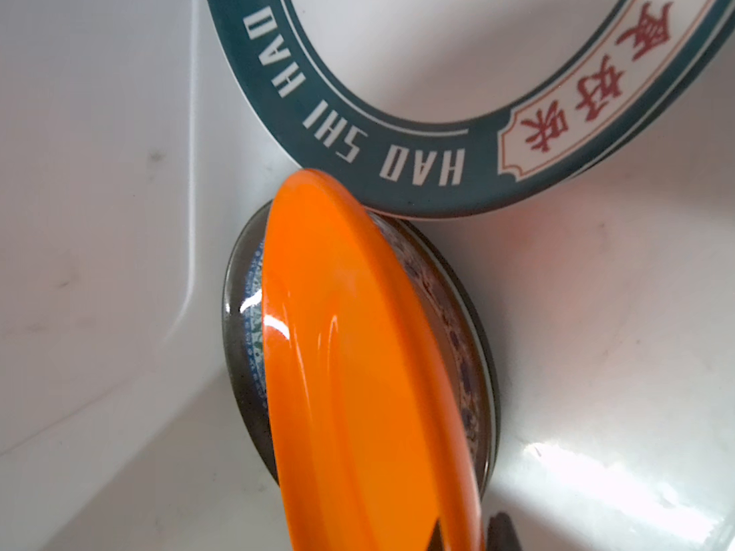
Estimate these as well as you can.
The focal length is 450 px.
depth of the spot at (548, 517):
16.5 cm
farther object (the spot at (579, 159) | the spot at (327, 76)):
the spot at (327, 76)
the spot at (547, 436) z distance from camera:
15.8 cm
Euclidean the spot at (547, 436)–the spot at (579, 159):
10.2 cm
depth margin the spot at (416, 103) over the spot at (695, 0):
6.1 cm
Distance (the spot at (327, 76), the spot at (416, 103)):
3.8 cm
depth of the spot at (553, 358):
15.0 cm
